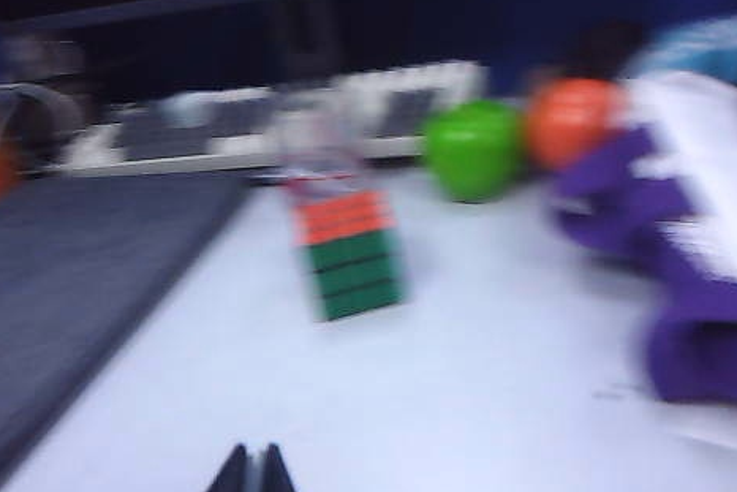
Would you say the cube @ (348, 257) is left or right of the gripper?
right

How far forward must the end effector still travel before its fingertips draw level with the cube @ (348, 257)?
0.297 m

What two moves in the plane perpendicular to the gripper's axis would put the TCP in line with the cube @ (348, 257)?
right: 0.019 m, down: 0.196 m

